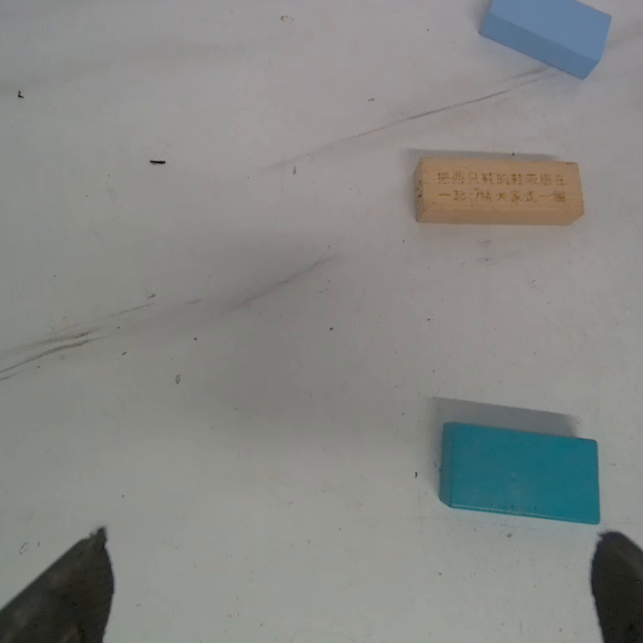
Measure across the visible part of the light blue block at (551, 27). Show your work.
True size ≈ 5.9 cm
Edges: (491, 1), (603, 50)
Size in the image = sqrt((603 - 491)^2 + (50 - 1)^2) = 122 px
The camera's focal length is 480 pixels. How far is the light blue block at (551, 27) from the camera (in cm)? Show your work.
Distance from the camera = focal length * true size / size in the image = 480 * 5.9 / 122 = 23.2 cm
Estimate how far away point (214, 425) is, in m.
0.188
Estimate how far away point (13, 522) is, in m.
0.172
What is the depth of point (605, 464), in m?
0.201
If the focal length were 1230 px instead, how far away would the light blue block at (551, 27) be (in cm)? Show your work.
Distance from the camera = focal length * true size / size in the image = 1230 * 5.9 / 122 = 59.5 cm
